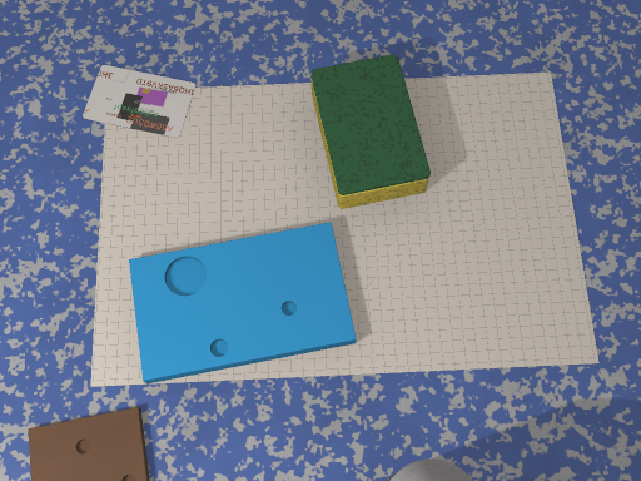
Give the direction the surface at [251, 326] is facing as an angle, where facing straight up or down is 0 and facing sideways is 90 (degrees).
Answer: 0
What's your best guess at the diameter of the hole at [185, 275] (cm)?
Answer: 3.2
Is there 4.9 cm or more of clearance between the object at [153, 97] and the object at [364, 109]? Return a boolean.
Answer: True
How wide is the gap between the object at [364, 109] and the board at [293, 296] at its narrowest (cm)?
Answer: 1.8
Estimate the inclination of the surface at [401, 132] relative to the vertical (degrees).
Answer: 90
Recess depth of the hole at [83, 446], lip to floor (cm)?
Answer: 0.4
